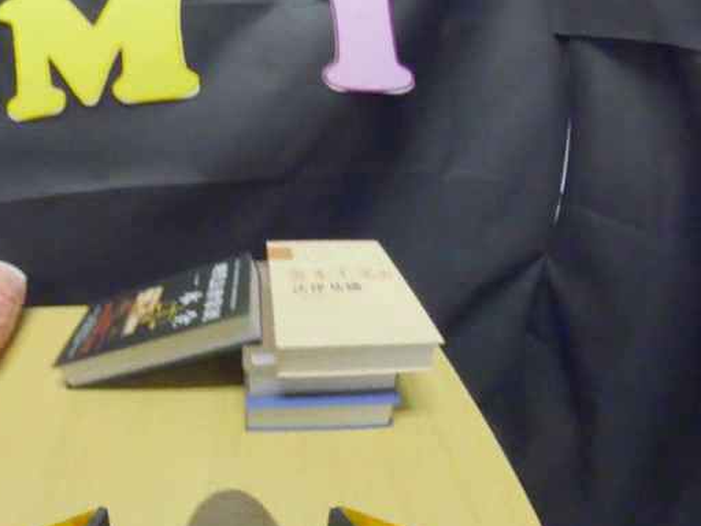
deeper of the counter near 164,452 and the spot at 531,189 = spot at 531,189
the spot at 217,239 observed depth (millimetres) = 761
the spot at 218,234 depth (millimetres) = 758
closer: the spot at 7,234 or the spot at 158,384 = spot at 158,384
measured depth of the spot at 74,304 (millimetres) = 724
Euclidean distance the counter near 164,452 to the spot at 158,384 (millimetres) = 130
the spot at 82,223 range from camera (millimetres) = 678
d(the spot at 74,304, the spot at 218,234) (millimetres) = 327
